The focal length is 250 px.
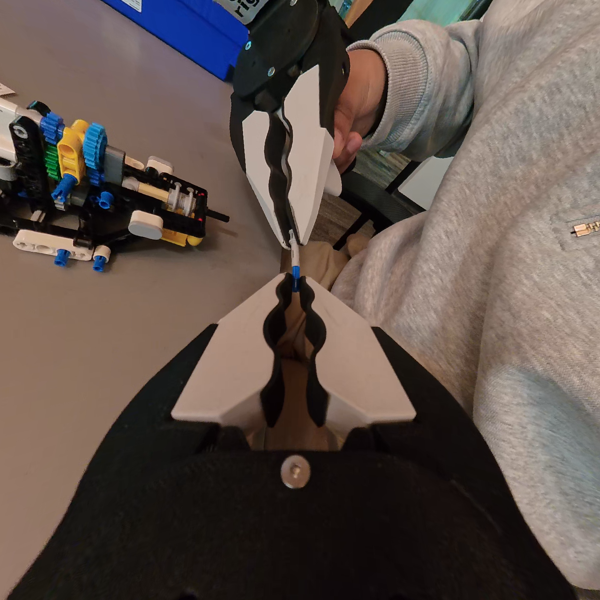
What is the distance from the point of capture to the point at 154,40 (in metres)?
0.334

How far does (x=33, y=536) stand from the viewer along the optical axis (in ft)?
0.300

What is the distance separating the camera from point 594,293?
123mm

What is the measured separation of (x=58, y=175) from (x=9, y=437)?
12.5cm

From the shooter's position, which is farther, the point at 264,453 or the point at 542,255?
the point at 542,255

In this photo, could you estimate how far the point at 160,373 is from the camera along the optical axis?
0.247ft

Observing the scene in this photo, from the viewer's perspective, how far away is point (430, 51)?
22.7 cm

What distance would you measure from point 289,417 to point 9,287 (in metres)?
0.167

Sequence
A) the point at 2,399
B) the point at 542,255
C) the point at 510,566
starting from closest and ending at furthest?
1. the point at 510,566
2. the point at 2,399
3. the point at 542,255

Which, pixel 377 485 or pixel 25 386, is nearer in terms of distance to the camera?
pixel 377 485

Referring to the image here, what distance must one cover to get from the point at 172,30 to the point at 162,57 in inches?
2.03

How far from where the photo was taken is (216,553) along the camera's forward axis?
1.59 inches

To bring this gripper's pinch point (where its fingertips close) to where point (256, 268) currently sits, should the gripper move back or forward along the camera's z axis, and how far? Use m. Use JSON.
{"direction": "forward", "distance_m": 0.067}

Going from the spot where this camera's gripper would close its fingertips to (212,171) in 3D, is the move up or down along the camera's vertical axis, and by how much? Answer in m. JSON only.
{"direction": "up", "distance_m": 0.117}

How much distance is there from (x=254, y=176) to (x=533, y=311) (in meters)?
0.182

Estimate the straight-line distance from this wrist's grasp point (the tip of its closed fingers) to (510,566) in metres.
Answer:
0.131

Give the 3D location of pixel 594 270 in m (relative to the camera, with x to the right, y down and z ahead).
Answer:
(0.148, -0.015, 0.126)

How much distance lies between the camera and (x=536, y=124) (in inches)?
6.31

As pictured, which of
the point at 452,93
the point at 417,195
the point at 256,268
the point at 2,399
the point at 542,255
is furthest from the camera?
the point at 417,195

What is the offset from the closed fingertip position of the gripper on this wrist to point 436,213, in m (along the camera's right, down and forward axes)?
(0.123, -0.064, 0.075)

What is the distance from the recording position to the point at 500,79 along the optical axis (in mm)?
200

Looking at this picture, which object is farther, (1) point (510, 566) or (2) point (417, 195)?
(2) point (417, 195)

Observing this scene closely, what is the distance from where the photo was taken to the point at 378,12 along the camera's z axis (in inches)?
61.71

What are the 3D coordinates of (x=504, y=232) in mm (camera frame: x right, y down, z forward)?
(144, -47, 177)

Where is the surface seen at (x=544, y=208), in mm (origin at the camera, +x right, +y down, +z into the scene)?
(147, -55, 152)

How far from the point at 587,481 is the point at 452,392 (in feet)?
0.215

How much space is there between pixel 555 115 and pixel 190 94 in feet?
1.179
